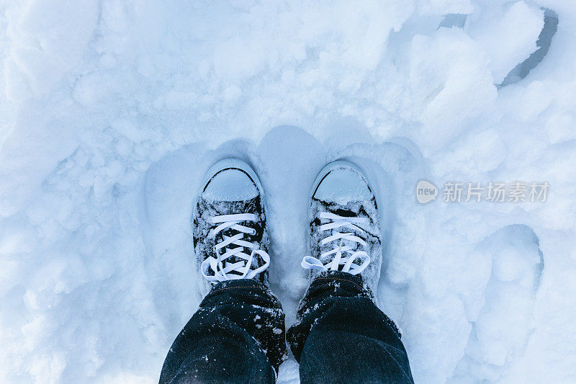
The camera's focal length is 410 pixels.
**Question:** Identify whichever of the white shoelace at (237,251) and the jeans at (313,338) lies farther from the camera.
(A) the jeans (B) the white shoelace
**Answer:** B

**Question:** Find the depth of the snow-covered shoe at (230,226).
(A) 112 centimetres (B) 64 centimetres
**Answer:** B

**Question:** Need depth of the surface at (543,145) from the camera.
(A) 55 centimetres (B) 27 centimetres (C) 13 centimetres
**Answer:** A

